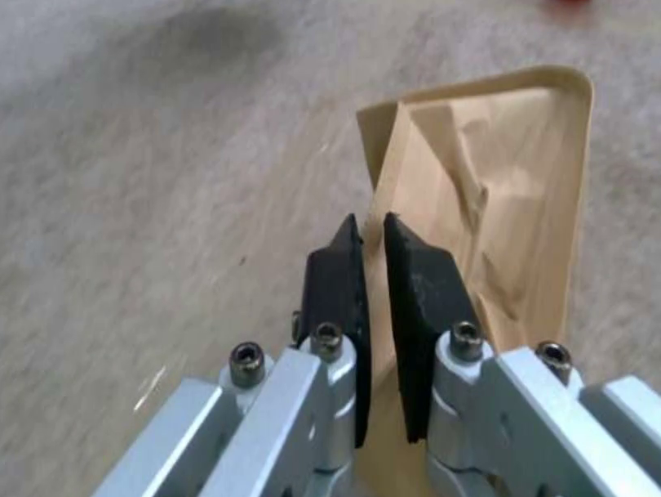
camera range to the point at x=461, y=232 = 0.158 metres
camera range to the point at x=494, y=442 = 0.078 metres
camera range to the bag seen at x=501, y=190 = 0.157 metres
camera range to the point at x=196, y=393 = 0.076 metres
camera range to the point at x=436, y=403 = 0.089 metres
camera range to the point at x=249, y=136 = 0.285 metres
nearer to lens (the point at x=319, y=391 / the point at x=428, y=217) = The point at x=319, y=391
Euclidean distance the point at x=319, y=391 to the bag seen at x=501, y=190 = 0.113 metres
